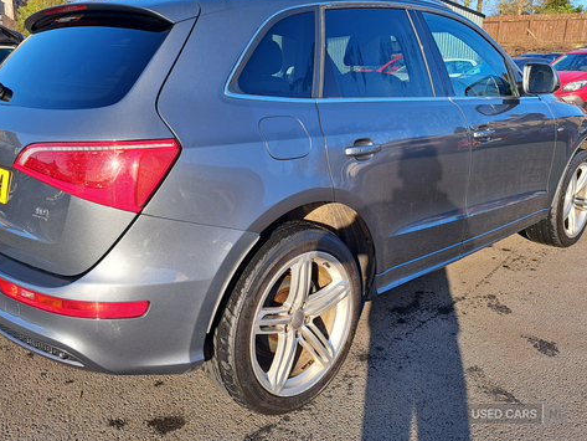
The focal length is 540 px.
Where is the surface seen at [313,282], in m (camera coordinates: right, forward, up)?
(0.09, 2.49, -0.28)

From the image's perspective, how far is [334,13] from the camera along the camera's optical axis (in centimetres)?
256

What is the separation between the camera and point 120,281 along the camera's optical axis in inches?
70.0

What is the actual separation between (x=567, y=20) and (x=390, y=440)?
34926mm

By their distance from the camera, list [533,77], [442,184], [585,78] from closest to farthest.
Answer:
1. [442,184]
2. [533,77]
3. [585,78]

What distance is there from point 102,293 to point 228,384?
654mm

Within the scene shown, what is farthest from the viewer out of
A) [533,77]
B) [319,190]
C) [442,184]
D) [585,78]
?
[585,78]

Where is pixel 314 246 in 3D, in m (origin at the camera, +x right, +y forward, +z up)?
(0.09, 2.27, -0.11)

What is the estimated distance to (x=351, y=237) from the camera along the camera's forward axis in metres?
2.64

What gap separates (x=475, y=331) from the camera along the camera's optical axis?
3.11 m

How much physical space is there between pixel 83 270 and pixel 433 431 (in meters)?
1.54

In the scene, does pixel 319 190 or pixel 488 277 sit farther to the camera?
pixel 488 277

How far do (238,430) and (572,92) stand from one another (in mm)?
14735

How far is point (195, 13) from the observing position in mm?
2046

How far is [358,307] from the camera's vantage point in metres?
2.58

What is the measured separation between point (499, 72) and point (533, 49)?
32.2 meters

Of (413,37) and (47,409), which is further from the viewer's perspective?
(413,37)

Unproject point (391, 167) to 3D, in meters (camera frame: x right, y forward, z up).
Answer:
(0.46, 2.55, 0.25)

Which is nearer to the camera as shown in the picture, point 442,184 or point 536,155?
point 442,184

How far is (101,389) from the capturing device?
247cm

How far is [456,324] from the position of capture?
125 inches

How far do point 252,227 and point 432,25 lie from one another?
1.84 meters

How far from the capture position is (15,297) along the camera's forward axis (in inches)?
74.8
